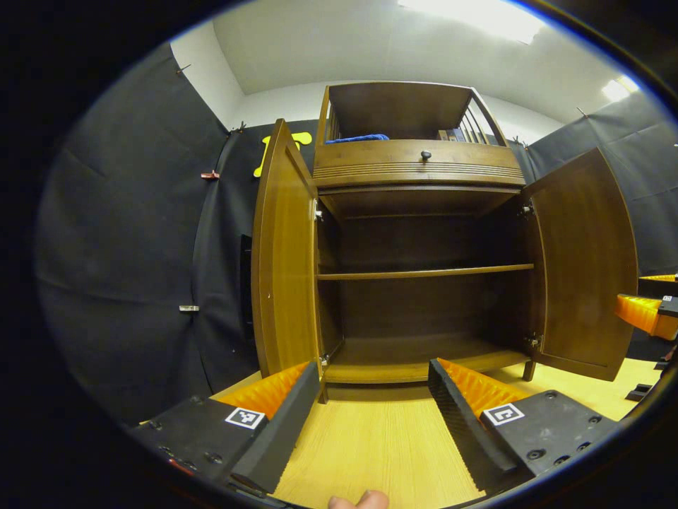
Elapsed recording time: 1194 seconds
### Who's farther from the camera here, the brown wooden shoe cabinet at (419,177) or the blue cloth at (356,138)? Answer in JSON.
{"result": "blue cloth"}

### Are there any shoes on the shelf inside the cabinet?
No, the shelf is empty.

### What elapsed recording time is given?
The elapsed recording time given is 1194 seconds.

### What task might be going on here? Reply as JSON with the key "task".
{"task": "using a gripper to work with a wooden cabinet, possibly opening or closing its doors"}

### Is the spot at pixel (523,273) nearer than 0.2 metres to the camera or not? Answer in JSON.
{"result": false}

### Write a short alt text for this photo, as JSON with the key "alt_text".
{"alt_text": "Fisheye view past two gripper jaws of a brown wooden cabinet with its doors open and empty shelves inside."}

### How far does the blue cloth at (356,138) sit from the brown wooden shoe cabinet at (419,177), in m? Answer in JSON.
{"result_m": 0.255}

